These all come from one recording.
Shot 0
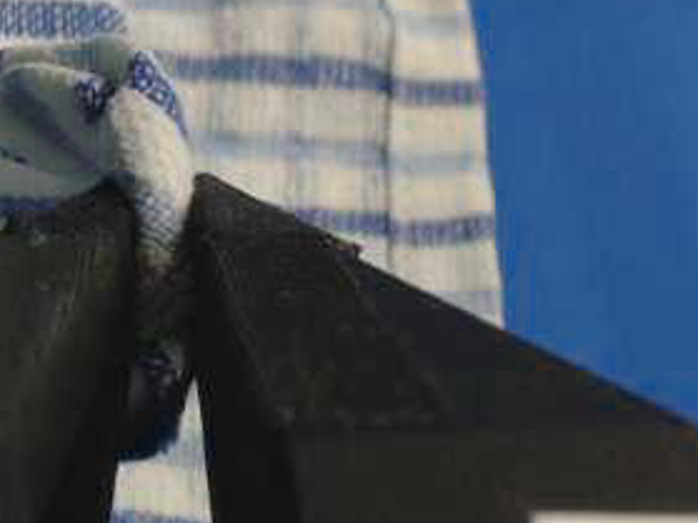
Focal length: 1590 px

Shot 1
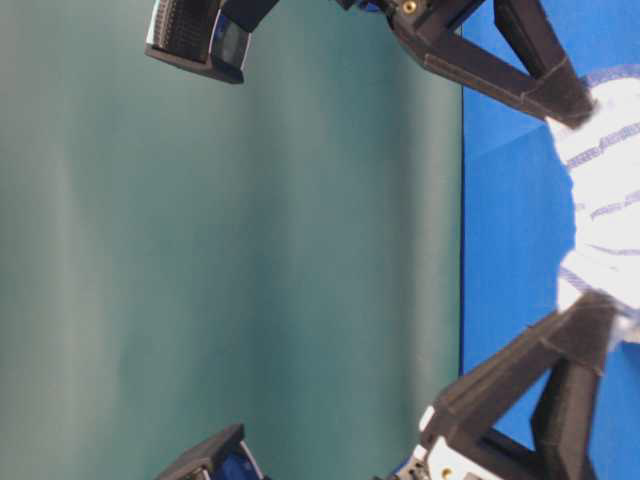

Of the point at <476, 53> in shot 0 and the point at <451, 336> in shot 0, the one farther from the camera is the point at <476, 53> in shot 0.
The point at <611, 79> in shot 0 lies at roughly twenty-nine centimetres from the camera.
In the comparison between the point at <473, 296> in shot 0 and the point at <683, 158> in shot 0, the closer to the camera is the point at <473, 296> in shot 0.
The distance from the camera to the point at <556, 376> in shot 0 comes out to eleven centimetres.
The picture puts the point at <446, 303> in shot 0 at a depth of twelve centimetres.
